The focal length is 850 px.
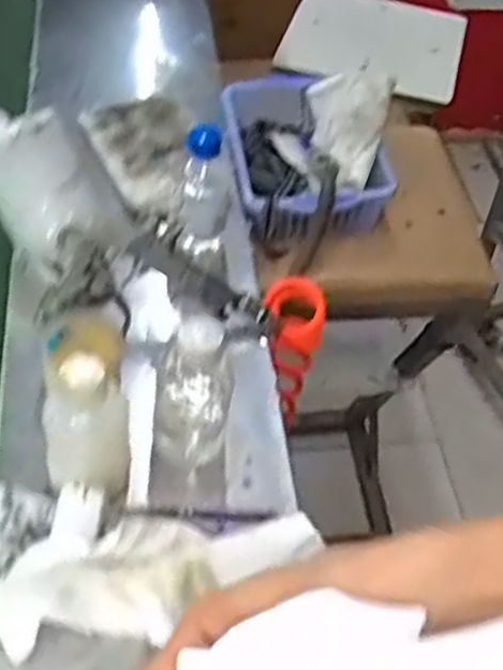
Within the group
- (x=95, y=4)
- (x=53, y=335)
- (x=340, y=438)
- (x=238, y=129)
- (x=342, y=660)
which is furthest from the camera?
(x=340, y=438)

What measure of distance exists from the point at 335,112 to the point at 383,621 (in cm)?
82.0

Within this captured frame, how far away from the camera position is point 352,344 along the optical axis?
1314 millimetres

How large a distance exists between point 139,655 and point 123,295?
32.5 cm

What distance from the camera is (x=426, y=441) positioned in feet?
5.502

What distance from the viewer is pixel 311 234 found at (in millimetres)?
928

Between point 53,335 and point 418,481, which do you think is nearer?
point 53,335

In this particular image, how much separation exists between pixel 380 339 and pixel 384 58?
50.0 centimetres

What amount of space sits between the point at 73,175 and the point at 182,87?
34.0cm

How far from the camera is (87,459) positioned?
0.617m

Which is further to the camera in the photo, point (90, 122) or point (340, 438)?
point (340, 438)

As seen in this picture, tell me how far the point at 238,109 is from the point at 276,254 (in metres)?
0.201

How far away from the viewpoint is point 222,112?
1.030 m

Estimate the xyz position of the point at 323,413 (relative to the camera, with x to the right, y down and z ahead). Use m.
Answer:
(0.145, 0.156, 1.720)

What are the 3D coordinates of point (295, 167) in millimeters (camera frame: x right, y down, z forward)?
(52, -197, 991)

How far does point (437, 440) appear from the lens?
168.4cm

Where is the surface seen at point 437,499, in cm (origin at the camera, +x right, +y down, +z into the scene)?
(36.9, 32.5, 170.6)

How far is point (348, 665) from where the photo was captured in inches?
12.16

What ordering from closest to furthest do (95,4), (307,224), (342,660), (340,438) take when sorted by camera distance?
(342,660), (307,224), (95,4), (340,438)

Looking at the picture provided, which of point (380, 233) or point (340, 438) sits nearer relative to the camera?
point (380, 233)

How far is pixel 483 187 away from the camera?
231.2 cm

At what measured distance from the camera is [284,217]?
0.912 metres

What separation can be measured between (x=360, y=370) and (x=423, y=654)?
1043 millimetres
